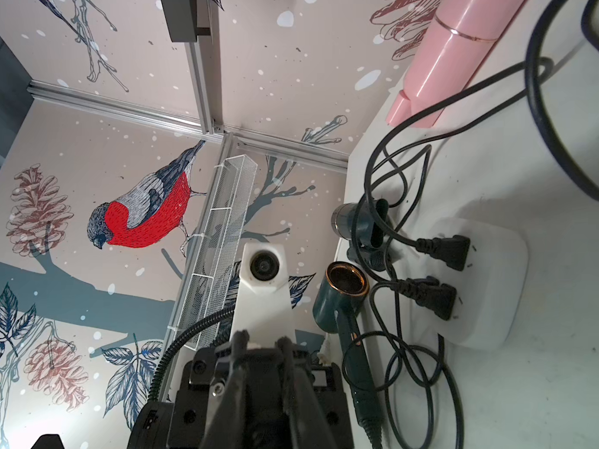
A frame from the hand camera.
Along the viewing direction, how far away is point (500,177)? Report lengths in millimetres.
around 286mm
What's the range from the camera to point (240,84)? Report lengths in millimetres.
around 688mm
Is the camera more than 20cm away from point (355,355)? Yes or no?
yes
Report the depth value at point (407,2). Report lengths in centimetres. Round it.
around 48cm
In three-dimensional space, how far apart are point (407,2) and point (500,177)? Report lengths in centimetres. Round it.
around 35cm
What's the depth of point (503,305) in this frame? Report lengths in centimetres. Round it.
around 24cm
